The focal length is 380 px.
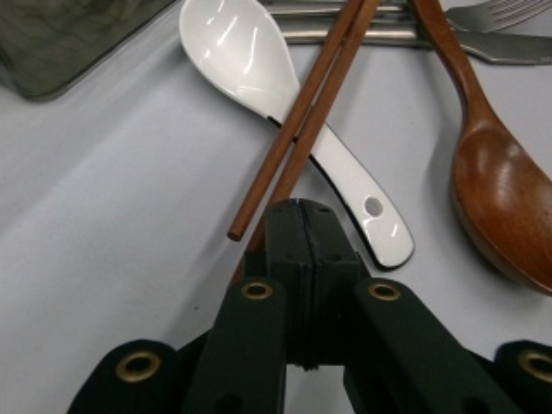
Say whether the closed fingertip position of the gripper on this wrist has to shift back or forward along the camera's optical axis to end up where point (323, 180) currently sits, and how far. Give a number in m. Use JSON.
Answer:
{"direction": "forward", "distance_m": 0.027}

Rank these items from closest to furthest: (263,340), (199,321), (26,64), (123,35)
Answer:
(263,340) → (199,321) → (26,64) → (123,35)

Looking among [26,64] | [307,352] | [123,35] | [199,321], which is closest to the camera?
[307,352]

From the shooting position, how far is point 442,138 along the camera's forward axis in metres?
0.16

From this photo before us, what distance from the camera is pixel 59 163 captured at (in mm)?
134

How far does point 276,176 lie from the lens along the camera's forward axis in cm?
12.9

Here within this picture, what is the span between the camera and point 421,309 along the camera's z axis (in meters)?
0.07

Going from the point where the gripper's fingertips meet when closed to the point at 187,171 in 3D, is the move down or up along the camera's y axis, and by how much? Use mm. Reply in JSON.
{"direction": "up", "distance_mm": 20}

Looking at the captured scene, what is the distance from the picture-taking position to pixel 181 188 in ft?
0.44

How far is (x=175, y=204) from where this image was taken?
13.0 cm

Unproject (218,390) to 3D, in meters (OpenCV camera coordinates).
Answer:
(-0.007, 0.023, 0.047)

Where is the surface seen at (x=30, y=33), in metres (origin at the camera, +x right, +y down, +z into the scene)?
(-0.086, -0.061, 0.128)

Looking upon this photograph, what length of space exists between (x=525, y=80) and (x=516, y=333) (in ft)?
0.41

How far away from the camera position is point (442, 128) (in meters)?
0.16

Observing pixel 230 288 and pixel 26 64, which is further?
pixel 26 64

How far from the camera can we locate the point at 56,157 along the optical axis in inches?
5.30

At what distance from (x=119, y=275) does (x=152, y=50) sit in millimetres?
106

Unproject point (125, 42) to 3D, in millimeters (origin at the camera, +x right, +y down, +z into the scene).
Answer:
(-69, -75, 167)

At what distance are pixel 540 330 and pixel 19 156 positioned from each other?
18.8 centimetres

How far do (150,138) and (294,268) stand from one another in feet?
0.31

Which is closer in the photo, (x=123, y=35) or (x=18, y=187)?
(x=18, y=187)

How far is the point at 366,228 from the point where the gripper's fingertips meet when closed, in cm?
2.4

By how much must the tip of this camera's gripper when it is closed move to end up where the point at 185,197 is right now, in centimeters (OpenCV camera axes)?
(-3.8, -1.1, 1.8)

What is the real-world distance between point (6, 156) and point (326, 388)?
136 mm

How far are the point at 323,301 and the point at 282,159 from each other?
0.07 meters

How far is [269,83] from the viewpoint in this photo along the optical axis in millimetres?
150

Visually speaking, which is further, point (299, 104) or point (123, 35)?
point (123, 35)
